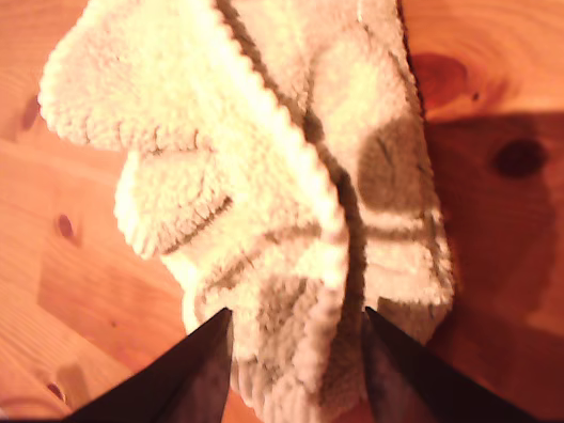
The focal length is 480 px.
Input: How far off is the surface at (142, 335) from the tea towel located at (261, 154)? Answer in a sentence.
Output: The distance of the tea towel located at (261, 154) from the surface at (142, 335) is about 0.147 meters.
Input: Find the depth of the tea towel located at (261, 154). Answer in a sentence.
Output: From where the picture was taken, the tea towel located at (261, 154) is about 0.139 meters away.
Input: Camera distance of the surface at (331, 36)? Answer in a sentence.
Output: The z-distance from the camera to the surface at (331, 36) is 0.144 meters.
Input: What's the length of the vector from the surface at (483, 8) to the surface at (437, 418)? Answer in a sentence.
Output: A straight line from the surface at (483, 8) to the surface at (437, 418) would be 0.121 meters long.
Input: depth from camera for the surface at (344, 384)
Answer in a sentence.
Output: The distance from the camera to the surface at (344, 384) is 0.148 meters.
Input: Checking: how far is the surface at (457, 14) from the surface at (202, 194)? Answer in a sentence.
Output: The actual distance between the surface at (457, 14) and the surface at (202, 194) is close to 0.110 meters.
